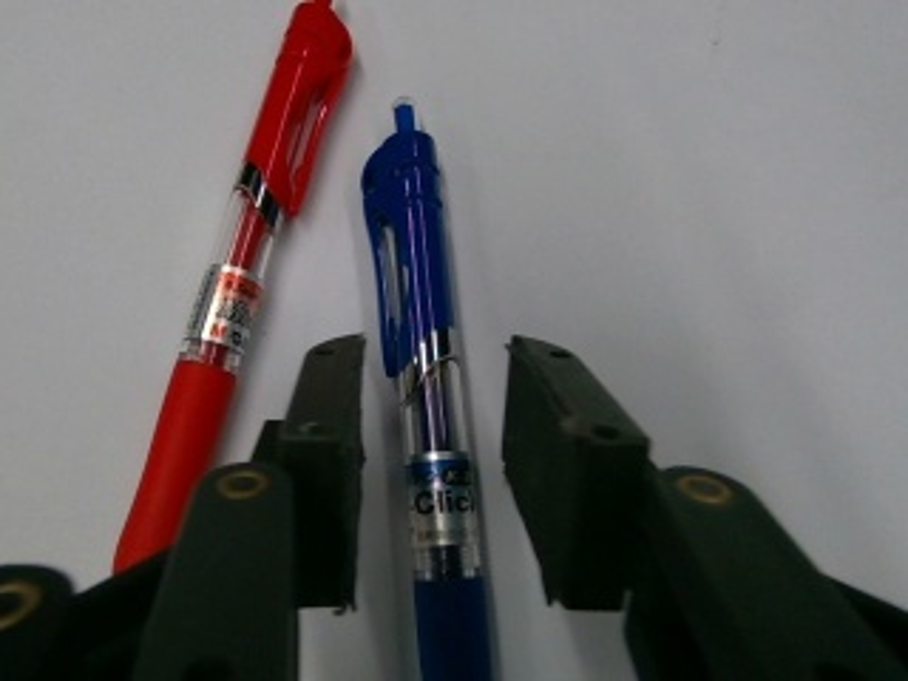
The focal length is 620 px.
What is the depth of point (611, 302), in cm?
12.3
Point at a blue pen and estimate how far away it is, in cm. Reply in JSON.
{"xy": [421, 384], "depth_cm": 11.1}
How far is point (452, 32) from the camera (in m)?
0.14
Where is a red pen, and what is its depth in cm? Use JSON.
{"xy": [242, 270], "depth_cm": 11.9}
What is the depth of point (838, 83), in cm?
13.6
